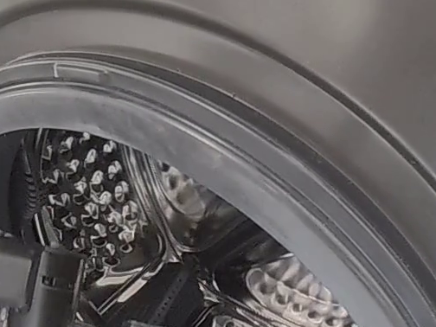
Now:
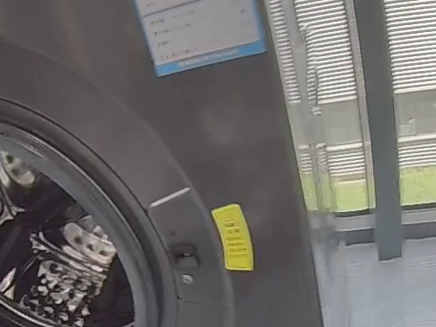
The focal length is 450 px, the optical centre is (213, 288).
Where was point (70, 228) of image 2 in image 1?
[254, 275]
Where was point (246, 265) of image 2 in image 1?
out of view
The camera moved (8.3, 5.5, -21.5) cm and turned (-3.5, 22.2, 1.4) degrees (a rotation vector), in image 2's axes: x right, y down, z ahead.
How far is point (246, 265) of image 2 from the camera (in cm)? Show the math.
Match in image 1: out of view, so can't triangulate
Depth by eye ≈ 33.0 cm
